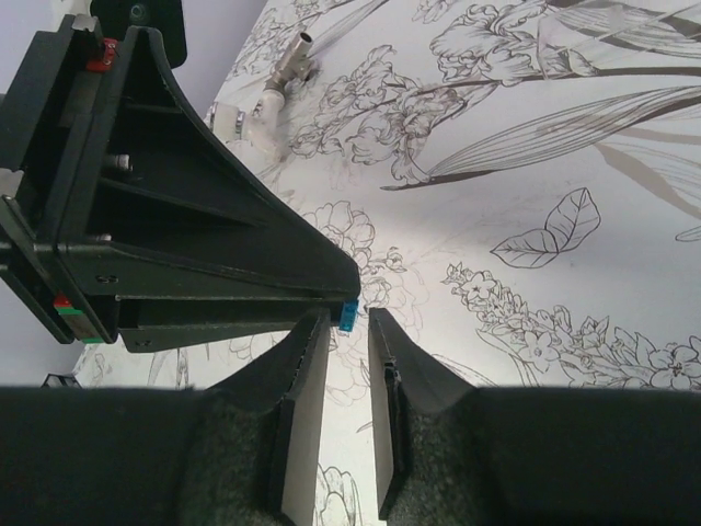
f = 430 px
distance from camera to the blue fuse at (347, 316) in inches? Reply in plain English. About 5.9 inches.
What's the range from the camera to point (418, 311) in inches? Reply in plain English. Close to 11.5 inches.
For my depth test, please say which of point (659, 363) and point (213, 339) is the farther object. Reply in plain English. Point (659, 363) is further.
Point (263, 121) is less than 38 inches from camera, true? yes
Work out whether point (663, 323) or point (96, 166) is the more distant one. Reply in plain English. Point (663, 323), it's more distant.
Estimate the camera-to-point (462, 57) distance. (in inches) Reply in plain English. Approximately 14.1 inches.
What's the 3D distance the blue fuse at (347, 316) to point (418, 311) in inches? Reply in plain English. 5.9 inches
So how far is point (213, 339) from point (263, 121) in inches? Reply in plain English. roughly 14.4 inches
